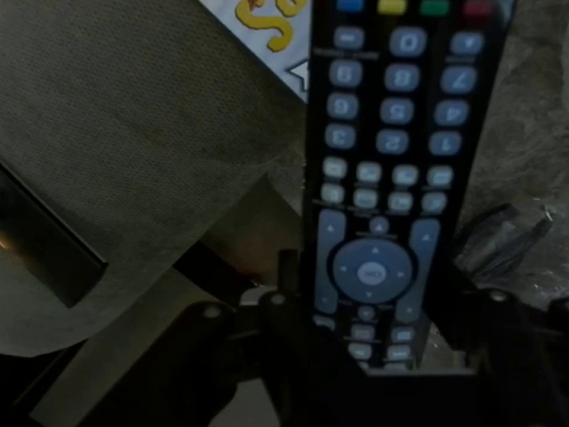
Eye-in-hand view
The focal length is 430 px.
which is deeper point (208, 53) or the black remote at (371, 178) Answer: Point (208, 53), it's more distant.
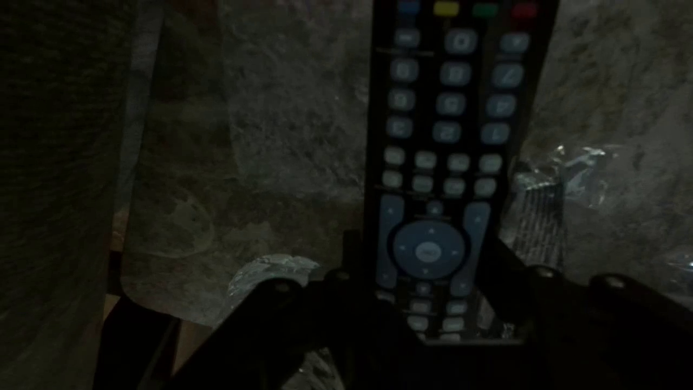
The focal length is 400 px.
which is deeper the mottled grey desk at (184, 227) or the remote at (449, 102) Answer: The mottled grey desk, it's more distant.
